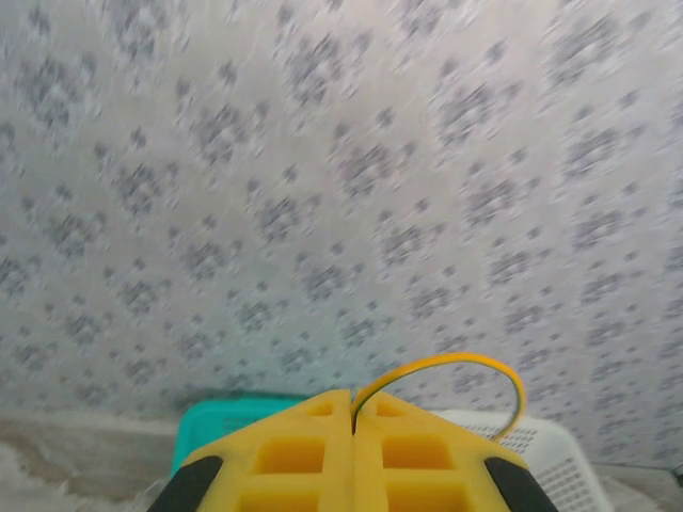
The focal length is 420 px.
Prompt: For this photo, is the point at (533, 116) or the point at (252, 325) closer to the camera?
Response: point at (533, 116)

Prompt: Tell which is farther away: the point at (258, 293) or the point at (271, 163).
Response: point at (258, 293)

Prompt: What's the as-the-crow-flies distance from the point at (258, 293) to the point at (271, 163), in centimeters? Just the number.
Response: 14.6

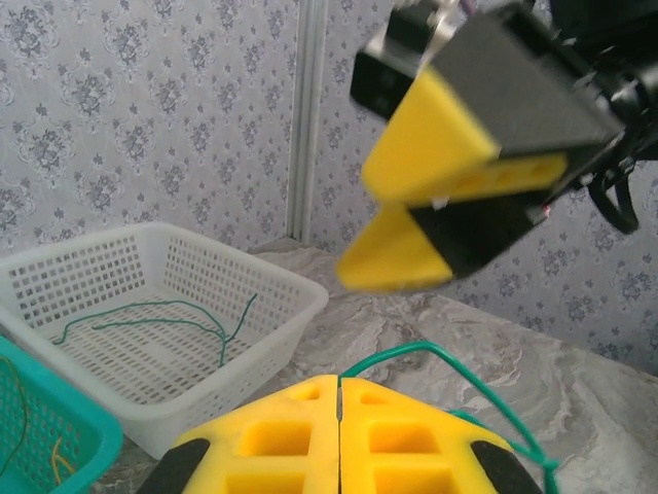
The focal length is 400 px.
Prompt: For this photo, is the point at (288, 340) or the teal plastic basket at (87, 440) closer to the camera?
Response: teal plastic basket at (87, 440)

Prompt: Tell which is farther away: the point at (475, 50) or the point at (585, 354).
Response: point at (585, 354)

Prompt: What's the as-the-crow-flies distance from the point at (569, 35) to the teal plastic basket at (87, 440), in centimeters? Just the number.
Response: 38.6

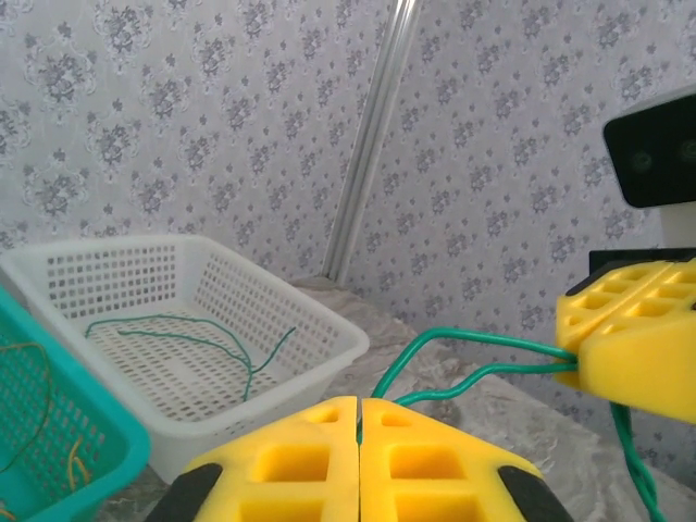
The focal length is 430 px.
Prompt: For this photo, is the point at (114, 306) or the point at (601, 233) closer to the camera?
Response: point at (114, 306)

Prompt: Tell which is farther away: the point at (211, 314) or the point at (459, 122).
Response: point at (459, 122)

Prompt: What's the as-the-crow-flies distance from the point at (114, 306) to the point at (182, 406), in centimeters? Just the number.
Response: 19.9

